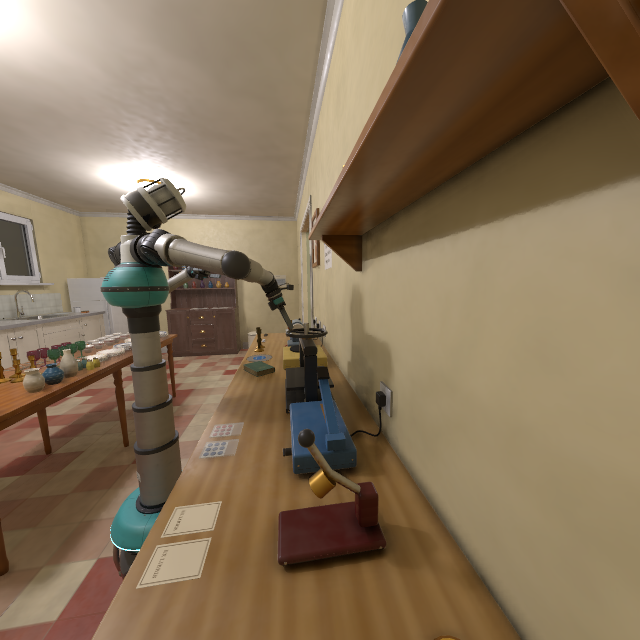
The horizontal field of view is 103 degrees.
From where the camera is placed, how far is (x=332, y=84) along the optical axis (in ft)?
4.677

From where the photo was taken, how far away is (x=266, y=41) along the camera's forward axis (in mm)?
1390

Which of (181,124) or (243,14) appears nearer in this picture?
(243,14)

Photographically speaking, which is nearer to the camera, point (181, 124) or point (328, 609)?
point (328, 609)

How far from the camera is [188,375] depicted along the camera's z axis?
370.0cm

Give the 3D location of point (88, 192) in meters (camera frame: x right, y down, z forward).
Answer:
(-3.252, -1.791, 3.547)

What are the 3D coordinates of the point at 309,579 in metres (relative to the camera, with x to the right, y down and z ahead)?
(-0.018, 0.435, 0.424)

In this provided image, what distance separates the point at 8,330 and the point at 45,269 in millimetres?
1589

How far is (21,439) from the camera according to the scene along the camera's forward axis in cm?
218.5

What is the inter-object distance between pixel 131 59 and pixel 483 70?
86.99 inches

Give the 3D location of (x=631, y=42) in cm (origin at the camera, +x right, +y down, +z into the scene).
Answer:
(17.5, -15.6, 14.2)

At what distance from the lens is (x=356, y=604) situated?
390 mm

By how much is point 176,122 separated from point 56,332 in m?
3.153

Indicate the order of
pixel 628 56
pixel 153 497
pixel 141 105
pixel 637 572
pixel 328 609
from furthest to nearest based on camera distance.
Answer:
pixel 141 105 → pixel 153 497 → pixel 328 609 → pixel 637 572 → pixel 628 56

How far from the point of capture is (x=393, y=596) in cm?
39.9

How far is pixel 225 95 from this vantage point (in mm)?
1779

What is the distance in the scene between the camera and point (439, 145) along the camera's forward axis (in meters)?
0.353

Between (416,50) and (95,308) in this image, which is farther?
(95,308)

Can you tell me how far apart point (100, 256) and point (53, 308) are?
1.216 m

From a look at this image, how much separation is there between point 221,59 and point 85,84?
0.978 m

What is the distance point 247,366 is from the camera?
1452mm

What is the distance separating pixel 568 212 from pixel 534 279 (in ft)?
0.258

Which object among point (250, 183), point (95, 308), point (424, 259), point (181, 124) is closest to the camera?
point (424, 259)
